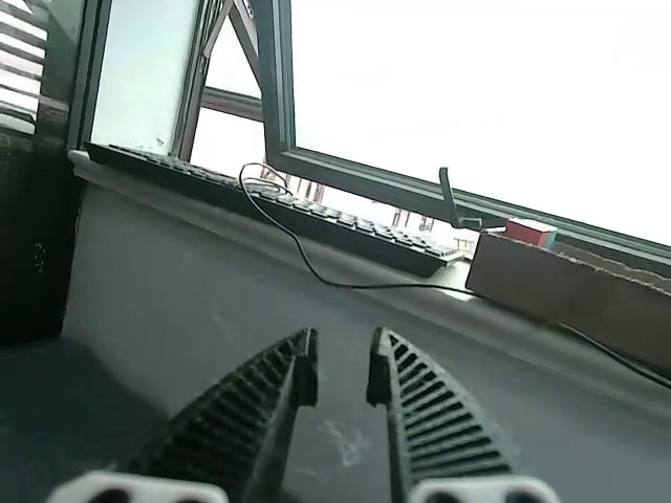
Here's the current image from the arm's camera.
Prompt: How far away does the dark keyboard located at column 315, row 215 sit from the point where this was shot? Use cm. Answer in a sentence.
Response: In camera coordinates, the dark keyboard located at column 315, row 215 has a depth of 42.5 centimetres.

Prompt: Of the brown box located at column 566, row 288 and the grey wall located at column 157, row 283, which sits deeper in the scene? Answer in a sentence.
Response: Of the two, the brown box located at column 566, row 288 and the grey wall located at column 157, row 283, the farther is the grey wall.

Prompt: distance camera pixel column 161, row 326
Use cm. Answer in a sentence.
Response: Pixel column 161, row 326 appears at a camera distance of 57.2 centimetres.

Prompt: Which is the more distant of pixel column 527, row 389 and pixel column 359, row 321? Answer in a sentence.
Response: Of pixel column 527, row 389 and pixel column 359, row 321, the camera is farther from pixel column 359, row 321.

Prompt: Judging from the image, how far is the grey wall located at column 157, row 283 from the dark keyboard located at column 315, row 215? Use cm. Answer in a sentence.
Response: The distance of the grey wall located at column 157, row 283 from the dark keyboard located at column 315, row 215 is about 25.2 centimetres.

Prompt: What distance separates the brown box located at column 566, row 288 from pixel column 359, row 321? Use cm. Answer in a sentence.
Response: Pixel column 359, row 321 lies at a distance from the brown box located at column 566, row 288 of about 18.8 centimetres.

